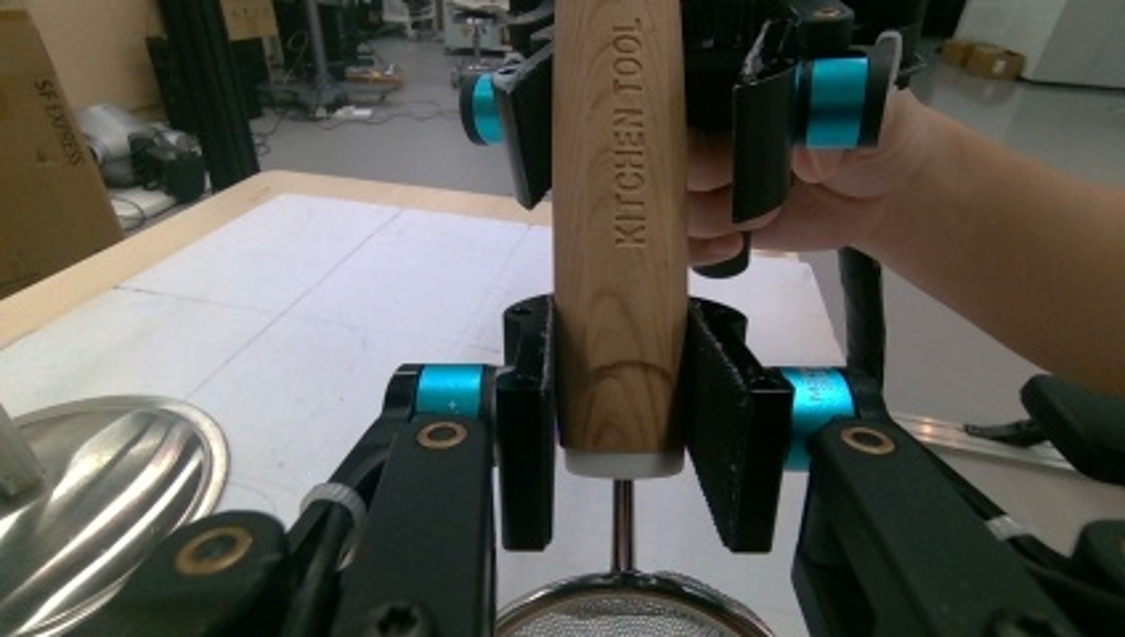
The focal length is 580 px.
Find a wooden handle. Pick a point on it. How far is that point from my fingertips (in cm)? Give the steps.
Where the fingertips would meet: pixel (611, 356), depth ≈ 11.4 cm
Wooden handle: pixel (619, 131), depth ≈ 8.8 cm
Forward = object depth − fingertip depth = 8.8 − 11.4 = -2.6 cm
Right of the fingertips ≈ -0.1 cm
Down from the fingertips ≈ -3.6 cm
Straight-line distance = √(forward² + right² + down²) = √((-2.6)² + (-0.1)² + (-3.6)²) = 4.4 cm
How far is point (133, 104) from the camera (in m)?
2.59
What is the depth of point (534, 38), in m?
0.15
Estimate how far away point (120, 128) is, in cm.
202.8
